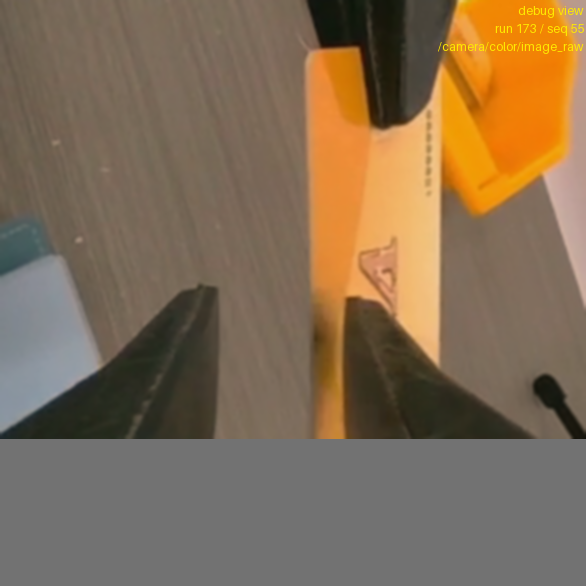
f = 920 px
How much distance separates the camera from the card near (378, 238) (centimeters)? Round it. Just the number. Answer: 16
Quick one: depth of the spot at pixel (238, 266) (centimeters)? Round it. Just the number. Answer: 38
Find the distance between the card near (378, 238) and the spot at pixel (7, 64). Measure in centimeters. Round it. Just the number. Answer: 19
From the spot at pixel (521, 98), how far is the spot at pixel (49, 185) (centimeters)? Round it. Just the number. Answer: 39
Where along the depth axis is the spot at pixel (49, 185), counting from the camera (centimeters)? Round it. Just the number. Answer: 31
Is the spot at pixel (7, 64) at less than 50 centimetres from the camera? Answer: yes
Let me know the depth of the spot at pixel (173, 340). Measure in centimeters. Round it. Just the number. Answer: 12
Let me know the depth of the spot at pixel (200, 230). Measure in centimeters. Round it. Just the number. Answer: 37
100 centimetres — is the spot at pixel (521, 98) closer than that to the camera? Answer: yes
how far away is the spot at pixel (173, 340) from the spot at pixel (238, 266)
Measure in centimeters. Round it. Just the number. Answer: 27
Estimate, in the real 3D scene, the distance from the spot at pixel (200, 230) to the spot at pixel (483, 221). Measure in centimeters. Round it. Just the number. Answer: 30
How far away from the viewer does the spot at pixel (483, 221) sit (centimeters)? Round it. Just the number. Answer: 62
